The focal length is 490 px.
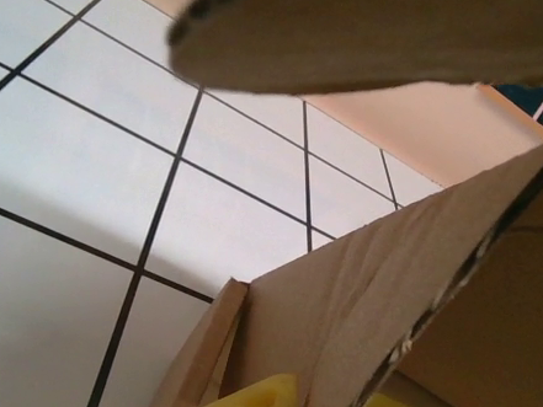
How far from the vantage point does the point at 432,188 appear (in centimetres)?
53.0

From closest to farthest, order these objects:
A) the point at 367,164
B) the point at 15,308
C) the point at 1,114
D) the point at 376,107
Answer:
the point at 15,308, the point at 1,114, the point at 367,164, the point at 376,107

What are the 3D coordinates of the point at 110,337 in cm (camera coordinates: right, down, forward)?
(-6.5, 5.4, 19.6)

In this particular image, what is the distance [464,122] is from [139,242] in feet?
1.414

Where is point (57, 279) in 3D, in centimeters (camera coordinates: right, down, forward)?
(-8.8, 3.1, 20.2)

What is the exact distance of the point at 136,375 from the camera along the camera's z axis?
190 millimetres

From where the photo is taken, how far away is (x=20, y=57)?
11.51 inches

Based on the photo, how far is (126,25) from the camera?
0.395 meters

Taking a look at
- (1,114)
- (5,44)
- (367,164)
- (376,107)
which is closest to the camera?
(1,114)

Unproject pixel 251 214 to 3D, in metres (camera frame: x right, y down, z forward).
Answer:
(-0.012, 0.007, 0.310)

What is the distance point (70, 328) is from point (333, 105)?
0.400 metres

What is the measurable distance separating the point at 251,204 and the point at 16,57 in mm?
162

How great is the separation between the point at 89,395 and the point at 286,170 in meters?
0.234

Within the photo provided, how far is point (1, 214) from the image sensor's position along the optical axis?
21.0cm

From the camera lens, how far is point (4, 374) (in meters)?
0.165

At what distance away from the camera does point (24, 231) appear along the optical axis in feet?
0.688

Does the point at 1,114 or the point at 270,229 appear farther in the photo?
the point at 270,229

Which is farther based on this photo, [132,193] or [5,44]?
[5,44]

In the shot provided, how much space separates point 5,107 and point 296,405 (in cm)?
24.0

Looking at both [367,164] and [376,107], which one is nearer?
[367,164]

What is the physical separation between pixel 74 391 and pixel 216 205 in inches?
5.65

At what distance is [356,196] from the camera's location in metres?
0.412

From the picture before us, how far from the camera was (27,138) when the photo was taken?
0.249 meters
